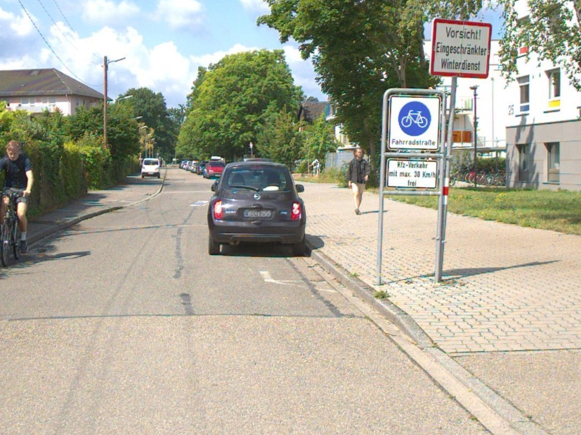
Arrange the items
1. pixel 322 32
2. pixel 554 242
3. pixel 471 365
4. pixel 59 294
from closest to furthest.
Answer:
1. pixel 471 365
2. pixel 59 294
3. pixel 554 242
4. pixel 322 32

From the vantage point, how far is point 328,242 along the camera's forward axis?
1557 centimetres

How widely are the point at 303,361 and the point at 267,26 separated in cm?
3682

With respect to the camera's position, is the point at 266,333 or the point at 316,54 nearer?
the point at 266,333

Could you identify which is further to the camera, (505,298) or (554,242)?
(554,242)

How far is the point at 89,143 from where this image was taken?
49.3m

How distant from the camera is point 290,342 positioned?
289 inches

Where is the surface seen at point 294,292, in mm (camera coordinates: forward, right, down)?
(10172, 32, 817)

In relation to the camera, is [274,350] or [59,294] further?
[59,294]

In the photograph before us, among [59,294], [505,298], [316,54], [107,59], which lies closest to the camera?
[505,298]

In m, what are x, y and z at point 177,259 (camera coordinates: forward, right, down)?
(13.68, -1.76, 0.64)

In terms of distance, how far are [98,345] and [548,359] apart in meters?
3.55

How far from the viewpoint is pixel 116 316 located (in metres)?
8.39

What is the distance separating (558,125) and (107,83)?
2706cm

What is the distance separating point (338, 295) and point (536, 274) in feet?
7.90

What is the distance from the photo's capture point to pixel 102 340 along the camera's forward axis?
7369 millimetres

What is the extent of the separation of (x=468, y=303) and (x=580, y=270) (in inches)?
108

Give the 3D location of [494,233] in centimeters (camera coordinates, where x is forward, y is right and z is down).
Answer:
(1610, 362, 27)

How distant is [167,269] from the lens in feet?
40.4

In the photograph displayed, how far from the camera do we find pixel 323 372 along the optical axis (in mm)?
6492

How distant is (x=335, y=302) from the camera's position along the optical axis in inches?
373

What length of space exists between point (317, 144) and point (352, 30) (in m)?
28.9

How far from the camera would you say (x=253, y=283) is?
11.0 meters
